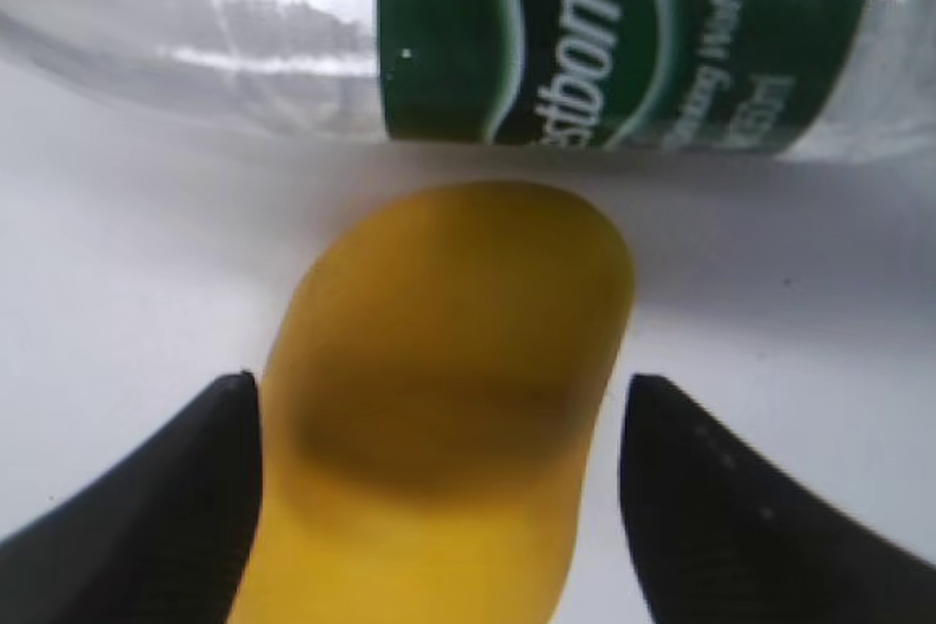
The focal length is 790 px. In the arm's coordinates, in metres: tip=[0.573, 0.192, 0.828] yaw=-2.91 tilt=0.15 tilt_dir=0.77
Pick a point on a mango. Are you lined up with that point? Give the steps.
Mango: at (453, 347)
Where the gripper would land: (446, 369)
Gap right in the image ≈ 0.001 m
Gap up in the image ≈ 0.003 m
Image right, in the arm's axes = (cos(yaw), sin(yaw)) = (cos(-2.91), sin(-2.91)) = (-0.973, -0.230)
Image up, in the arm's axes = (-sin(yaw), cos(yaw)) = (0.230, -0.973)
Move = gap right × image right + gap up × image up = 0.001 × (-0.973, -0.230) + 0.003 × (0.230, -0.973) = (0.000, -0.003) m
Target = tip + move = (0.573, 0.192) + (0.000, -0.003) = (0.573, 0.189) m
Distance to move = √(0.000² + (-0.003)²) = 0.003 m
Lined up (within 0.02 m)? 0.003 < 0.02, so yes
